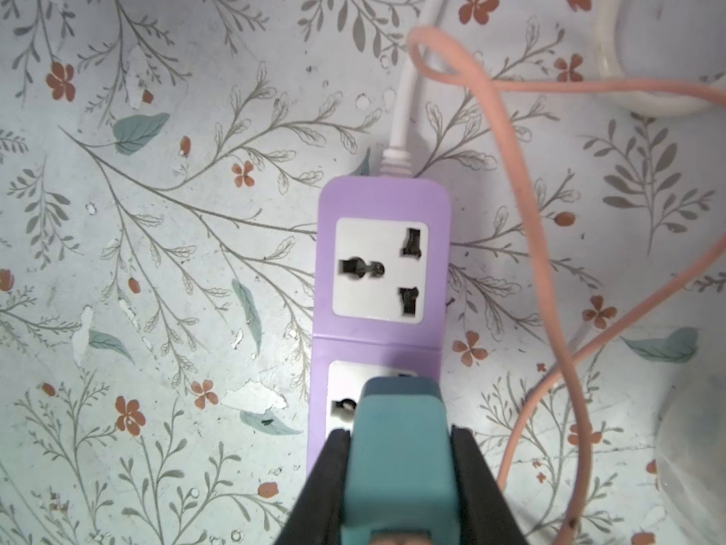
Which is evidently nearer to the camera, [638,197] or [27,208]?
[638,197]

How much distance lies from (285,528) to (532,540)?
0.14m

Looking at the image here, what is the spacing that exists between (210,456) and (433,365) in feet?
0.44

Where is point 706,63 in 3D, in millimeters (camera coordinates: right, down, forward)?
(132, -75, 113)

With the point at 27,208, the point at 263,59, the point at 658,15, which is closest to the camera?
the point at 658,15

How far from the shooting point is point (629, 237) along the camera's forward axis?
0.13 metres

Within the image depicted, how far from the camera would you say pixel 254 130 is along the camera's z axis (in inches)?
6.43

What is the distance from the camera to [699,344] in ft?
0.40

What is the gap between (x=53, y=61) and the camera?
0.618 ft

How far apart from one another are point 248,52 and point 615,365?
0.682ft

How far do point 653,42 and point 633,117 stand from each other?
0.03 meters

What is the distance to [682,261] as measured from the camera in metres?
0.12

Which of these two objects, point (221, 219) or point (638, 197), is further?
point (221, 219)

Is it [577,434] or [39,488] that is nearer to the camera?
[577,434]

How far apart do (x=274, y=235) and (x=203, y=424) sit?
9.8 cm

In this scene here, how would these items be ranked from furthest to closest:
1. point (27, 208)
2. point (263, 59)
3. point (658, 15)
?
point (27, 208), point (263, 59), point (658, 15)

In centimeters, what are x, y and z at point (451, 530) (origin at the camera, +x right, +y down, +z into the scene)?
(1.8, 4.9, 6.9)

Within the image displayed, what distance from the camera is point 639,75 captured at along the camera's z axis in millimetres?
119

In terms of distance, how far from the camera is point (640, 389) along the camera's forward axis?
13.0 centimetres

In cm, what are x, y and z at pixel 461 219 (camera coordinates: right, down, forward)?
(4.3, -2.2, 14.3)

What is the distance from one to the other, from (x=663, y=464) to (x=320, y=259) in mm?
155

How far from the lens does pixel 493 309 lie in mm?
143

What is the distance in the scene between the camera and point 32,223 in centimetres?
20.1
